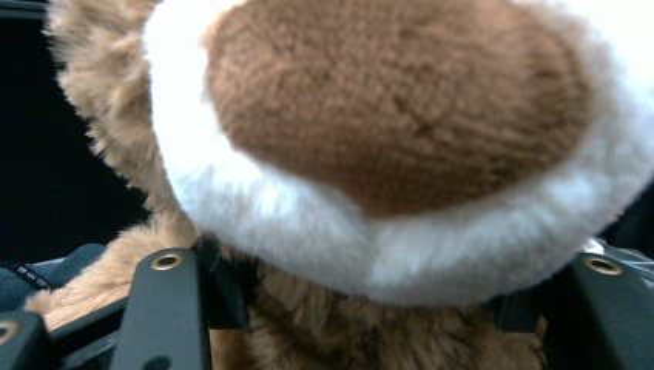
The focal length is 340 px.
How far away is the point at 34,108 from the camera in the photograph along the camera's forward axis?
3.318 ft

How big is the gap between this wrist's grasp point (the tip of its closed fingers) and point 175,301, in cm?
6.5

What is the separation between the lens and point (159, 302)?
0.061 metres

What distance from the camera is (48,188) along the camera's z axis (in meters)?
1.109

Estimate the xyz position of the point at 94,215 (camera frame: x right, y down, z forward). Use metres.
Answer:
(-0.847, 0.112, 1.217)

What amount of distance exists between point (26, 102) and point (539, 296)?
1349 millimetres

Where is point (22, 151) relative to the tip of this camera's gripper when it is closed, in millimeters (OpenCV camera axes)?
(-956, -108, 924)

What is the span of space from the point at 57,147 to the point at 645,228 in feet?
8.327

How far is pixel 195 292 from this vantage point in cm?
6.3

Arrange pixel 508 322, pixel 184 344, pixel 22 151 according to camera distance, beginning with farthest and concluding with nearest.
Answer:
pixel 22 151, pixel 508 322, pixel 184 344

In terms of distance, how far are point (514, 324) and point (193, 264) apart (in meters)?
0.071

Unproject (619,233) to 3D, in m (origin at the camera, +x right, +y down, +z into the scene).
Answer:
(1.521, 0.255, 1.729)

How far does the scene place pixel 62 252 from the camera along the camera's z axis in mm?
1206

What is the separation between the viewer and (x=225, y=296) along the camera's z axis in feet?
0.243

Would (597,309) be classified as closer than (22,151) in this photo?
Yes

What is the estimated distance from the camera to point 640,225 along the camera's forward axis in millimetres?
1660

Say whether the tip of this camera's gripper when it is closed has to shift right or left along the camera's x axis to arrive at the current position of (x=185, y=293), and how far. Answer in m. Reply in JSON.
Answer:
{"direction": "left", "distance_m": 0.035}

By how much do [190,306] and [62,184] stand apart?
1.375 meters

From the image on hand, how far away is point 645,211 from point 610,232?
18.0 centimetres

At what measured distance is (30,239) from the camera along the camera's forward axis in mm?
1137

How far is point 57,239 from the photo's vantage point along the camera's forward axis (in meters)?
1.182

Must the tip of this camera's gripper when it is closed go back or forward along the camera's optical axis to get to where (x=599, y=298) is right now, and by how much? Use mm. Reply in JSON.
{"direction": "back", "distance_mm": 53}

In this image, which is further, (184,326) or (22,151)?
(22,151)

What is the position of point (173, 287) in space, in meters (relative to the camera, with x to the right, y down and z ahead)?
(-0.029, 0.020, 0.064)

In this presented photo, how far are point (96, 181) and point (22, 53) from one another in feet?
1.414

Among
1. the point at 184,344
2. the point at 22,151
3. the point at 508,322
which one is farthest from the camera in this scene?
the point at 22,151
